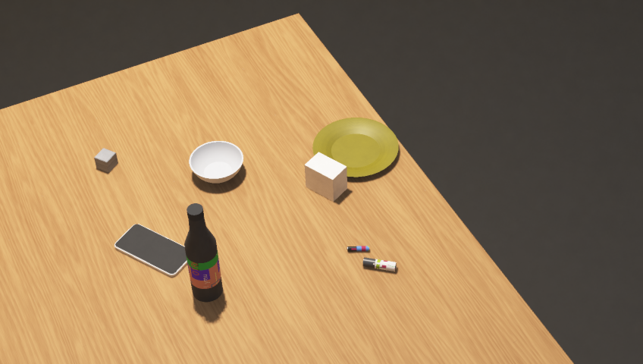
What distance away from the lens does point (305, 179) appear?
254.8cm

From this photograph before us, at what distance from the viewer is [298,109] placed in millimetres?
2738

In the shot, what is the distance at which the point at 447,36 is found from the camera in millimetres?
3952

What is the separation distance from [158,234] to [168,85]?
0.476 meters

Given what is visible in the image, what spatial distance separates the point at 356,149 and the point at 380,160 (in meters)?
0.065

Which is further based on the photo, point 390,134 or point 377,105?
point 377,105

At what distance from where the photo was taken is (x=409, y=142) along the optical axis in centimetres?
360.6

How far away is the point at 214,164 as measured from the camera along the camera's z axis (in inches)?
102.99

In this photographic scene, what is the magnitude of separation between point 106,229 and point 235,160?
1.032 ft

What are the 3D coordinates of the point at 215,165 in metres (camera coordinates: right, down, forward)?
(-0.228, -0.035, 2.614)

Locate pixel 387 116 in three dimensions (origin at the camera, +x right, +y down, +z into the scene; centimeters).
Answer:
(20.2, -20.0, 368.9)

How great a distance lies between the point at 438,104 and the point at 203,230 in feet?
5.332

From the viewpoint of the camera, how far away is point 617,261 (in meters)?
3.253

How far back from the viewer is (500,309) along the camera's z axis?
2317mm

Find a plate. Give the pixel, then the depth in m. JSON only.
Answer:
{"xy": [358, 145], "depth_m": 2.644}

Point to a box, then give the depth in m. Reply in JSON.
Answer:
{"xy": [326, 177], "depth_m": 2.494}

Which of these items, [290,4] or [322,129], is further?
[290,4]

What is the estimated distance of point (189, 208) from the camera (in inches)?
87.09

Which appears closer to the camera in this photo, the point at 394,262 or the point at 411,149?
the point at 394,262
